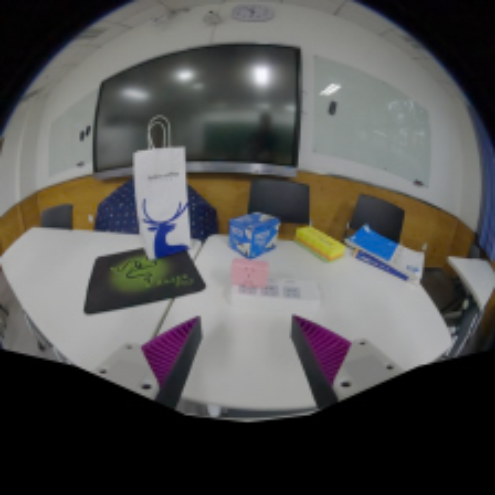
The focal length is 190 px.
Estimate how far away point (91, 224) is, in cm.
171.5
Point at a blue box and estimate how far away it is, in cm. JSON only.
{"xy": [253, 235], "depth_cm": 48.4}
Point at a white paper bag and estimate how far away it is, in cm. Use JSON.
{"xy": [160, 186], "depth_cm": 41.7}
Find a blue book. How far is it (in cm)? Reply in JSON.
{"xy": [365, 237], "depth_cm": 62.3}
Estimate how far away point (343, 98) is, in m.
1.064
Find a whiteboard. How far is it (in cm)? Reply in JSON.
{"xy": [372, 122], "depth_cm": 112.4}
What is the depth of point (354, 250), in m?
0.574
